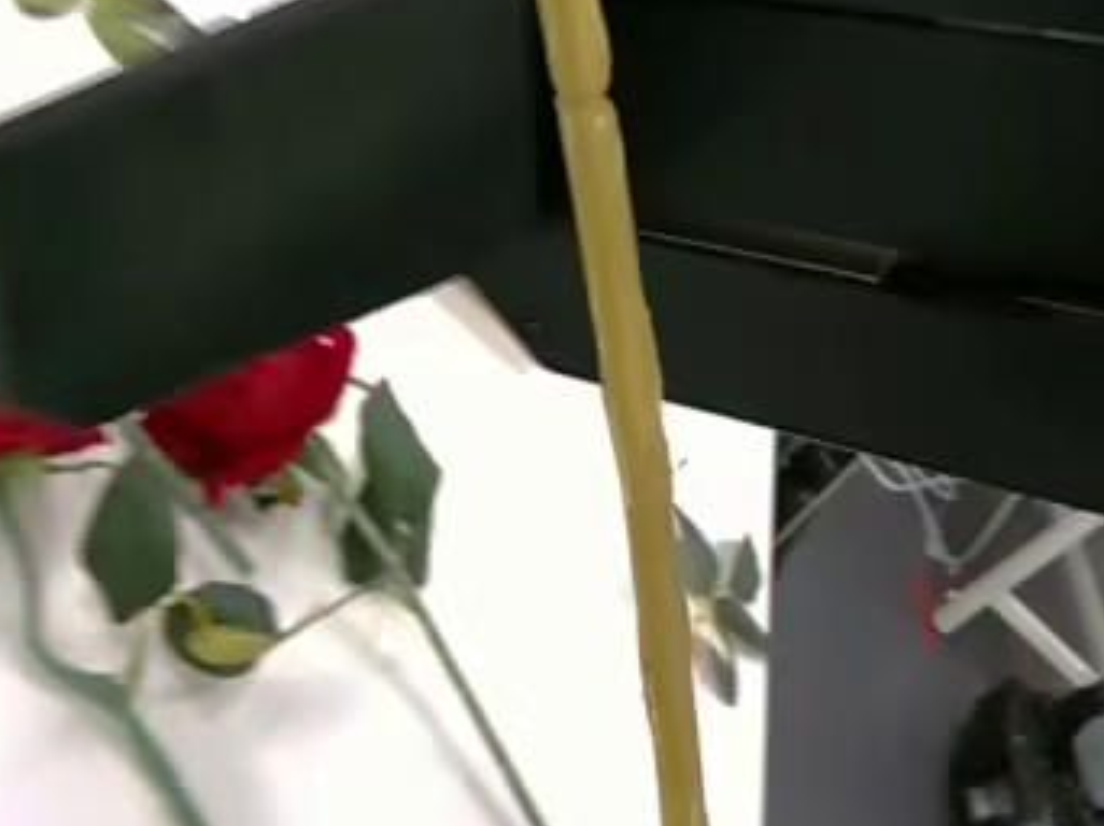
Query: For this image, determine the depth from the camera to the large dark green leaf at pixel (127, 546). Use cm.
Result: 39.9 cm
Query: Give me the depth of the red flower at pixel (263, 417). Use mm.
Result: 474 mm
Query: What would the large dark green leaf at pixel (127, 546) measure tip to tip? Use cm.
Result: 5.1 cm
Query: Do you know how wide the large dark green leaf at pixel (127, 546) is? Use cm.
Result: 2.8 cm
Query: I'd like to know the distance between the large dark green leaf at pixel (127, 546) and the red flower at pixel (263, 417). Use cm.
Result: 8.4 cm
